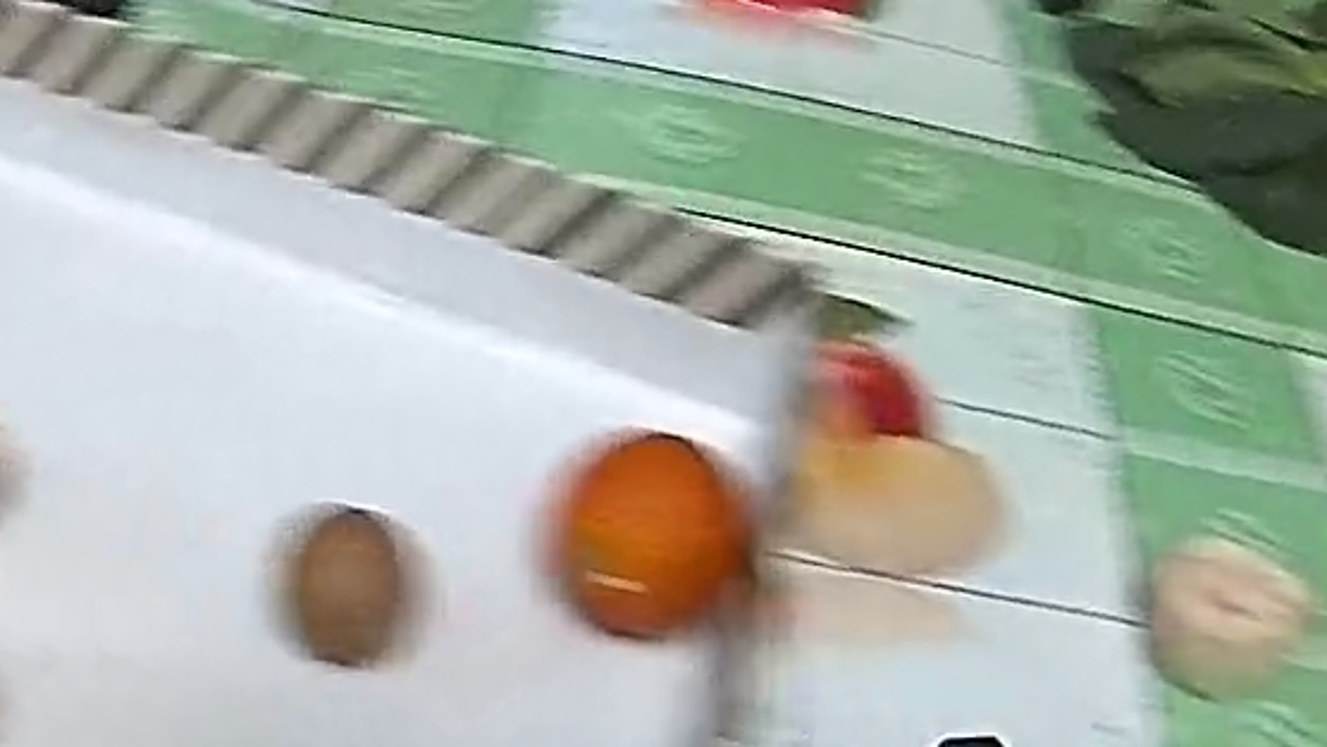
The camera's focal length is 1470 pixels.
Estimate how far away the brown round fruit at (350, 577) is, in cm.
21.4
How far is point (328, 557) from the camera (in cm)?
21.0
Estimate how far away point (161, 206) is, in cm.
28.1
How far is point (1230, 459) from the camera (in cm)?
28.0
